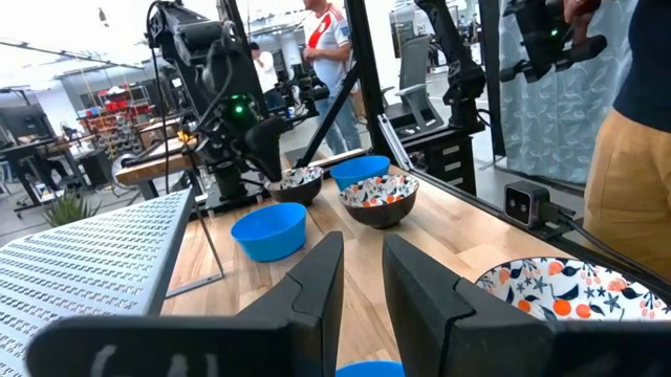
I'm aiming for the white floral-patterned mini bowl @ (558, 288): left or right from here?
right
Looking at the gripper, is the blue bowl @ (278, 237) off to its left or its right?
left
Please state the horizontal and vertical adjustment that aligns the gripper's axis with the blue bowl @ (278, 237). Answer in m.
left 0.101 meters / down 0.184 meters
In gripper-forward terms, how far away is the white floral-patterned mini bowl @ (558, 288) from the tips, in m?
~0.167 meters
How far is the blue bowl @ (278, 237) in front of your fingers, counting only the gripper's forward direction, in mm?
~360 millimeters
